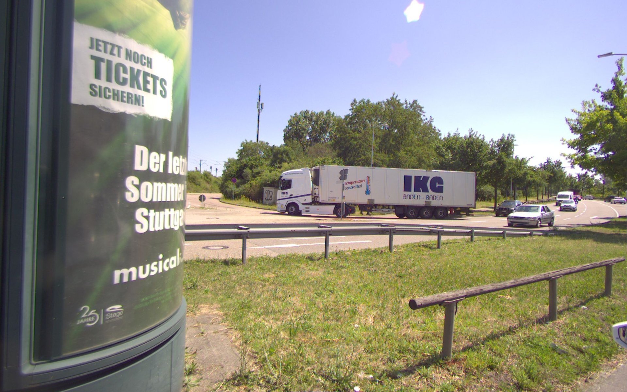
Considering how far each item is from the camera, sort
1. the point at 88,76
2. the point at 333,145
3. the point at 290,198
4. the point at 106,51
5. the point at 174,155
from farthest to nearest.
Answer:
the point at 333,145, the point at 290,198, the point at 174,155, the point at 106,51, the point at 88,76

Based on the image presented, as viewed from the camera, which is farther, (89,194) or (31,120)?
(89,194)

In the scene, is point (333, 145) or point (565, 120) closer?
point (565, 120)

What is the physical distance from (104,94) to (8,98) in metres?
0.34

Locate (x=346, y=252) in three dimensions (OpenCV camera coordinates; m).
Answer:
(0.79, 1.32, 8.23)

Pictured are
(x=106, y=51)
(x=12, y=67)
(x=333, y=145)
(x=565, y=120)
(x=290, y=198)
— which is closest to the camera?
(x=12, y=67)

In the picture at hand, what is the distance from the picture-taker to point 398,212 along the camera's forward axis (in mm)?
28844

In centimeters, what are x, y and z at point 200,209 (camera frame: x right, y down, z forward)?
(-870, 81, 2431)

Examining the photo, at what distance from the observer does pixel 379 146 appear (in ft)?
149

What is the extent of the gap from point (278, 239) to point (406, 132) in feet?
119

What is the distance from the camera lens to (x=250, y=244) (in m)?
9.68

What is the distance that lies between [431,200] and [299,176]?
11262mm

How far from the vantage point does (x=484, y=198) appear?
55.0 metres

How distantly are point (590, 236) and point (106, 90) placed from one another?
16.3m

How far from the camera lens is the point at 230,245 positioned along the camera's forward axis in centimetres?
949

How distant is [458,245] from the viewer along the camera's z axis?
9.31 metres

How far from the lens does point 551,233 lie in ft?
44.2

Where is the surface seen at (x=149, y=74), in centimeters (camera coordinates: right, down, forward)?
(-92, -65, 177)

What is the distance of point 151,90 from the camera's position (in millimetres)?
1810

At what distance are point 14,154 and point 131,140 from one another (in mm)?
473

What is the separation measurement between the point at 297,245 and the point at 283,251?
2223 mm

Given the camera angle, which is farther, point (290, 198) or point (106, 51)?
point (290, 198)

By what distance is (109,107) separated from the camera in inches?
62.3
